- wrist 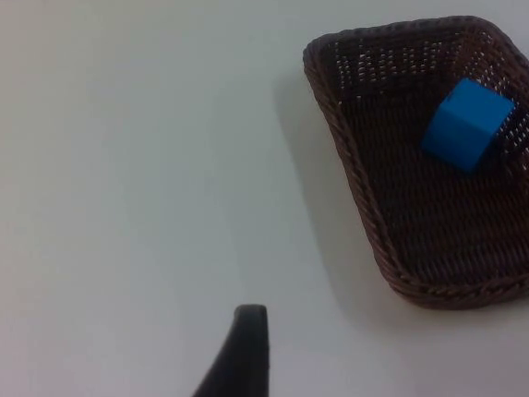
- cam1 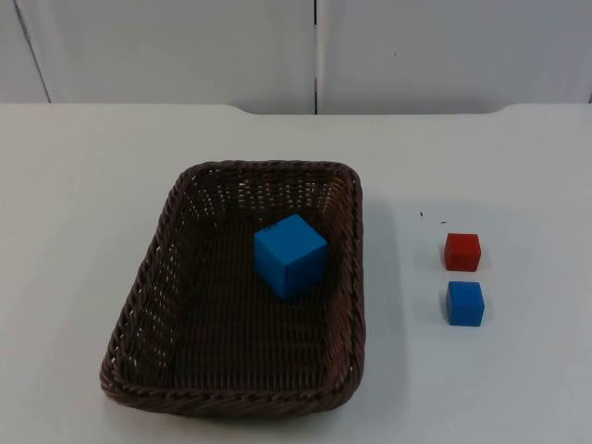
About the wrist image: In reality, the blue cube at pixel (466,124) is 5.0 centimeters wide.
